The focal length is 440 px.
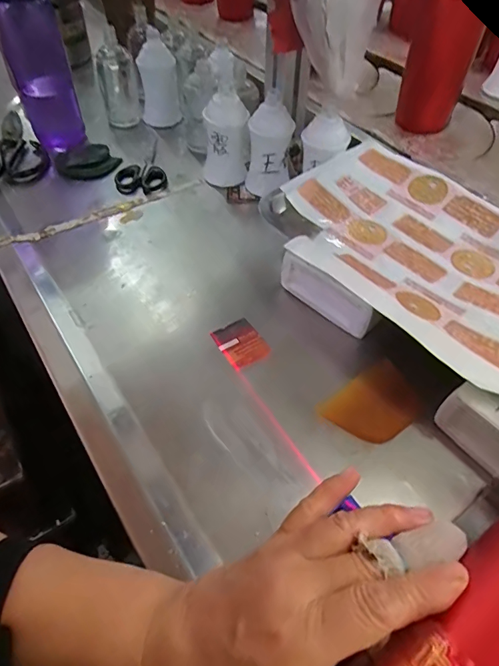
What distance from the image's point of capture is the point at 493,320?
0.37 m

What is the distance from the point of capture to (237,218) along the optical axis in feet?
1.78

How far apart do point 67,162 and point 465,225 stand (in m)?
0.47

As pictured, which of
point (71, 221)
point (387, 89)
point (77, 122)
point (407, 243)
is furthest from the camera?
point (387, 89)

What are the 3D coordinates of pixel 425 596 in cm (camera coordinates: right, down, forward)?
(7.6, 11.3, 18.6)

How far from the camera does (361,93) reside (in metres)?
0.68

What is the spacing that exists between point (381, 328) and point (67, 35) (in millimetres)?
683

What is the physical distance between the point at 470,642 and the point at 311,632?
0.211 feet

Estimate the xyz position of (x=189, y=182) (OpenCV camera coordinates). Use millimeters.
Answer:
(-78, -196, 570)

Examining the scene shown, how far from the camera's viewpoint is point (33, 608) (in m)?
0.22

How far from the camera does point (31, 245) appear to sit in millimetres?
466

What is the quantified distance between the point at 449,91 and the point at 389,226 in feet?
0.89

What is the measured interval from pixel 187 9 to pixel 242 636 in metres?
1.15

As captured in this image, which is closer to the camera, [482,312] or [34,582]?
[34,582]

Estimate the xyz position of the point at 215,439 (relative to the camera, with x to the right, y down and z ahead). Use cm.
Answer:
(-2.7, 8.4, 34.2)

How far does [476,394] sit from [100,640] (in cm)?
28.9

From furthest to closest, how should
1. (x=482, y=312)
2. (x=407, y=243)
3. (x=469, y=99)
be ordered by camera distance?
(x=469, y=99)
(x=407, y=243)
(x=482, y=312)

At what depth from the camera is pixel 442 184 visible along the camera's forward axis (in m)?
0.48

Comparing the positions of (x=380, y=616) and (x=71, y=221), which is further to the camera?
(x=71, y=221)

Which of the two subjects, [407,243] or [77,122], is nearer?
[407,243]

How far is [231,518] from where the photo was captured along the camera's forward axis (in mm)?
312

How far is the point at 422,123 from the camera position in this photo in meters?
0.61

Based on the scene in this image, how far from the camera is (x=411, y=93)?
58.9 cm
